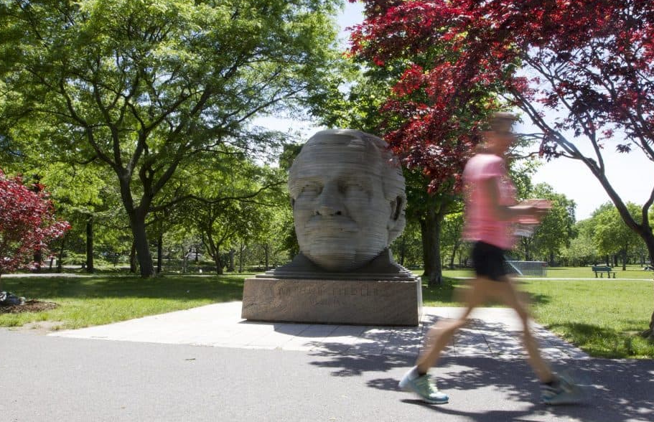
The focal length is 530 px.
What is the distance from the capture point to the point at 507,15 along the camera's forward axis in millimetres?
6646

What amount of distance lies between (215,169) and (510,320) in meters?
14.5

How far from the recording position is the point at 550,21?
672 cm

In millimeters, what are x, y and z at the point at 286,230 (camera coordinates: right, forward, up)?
(-3157, 41675, -1553)

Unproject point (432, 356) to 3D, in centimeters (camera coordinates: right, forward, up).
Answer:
(84, 420, -116)

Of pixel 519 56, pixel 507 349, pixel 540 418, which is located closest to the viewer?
pixel 540 418

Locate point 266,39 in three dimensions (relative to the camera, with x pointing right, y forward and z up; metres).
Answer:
(-2.13, 18.73, 6.07)

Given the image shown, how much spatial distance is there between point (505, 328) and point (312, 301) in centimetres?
326

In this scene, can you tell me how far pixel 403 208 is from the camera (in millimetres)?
10194

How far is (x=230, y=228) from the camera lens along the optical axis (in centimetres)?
3310

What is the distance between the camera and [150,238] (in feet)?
111

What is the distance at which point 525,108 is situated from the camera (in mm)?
8802

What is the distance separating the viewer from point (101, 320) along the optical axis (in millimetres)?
8614

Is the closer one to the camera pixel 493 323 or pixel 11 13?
pixel 493 323

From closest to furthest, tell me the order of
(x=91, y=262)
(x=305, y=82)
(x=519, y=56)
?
(x=519, y=56)
(x=305, y=82)
(x=91, y=262)

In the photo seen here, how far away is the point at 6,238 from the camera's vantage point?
10782mm

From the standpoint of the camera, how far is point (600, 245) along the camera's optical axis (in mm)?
67838

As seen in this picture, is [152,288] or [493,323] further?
[152,288]

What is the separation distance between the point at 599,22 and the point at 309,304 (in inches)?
230

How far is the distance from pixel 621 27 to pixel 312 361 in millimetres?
5968

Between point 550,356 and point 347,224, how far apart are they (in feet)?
12.1

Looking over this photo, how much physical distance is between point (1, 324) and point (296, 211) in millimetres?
4913

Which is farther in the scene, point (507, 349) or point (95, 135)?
point (95, 135)
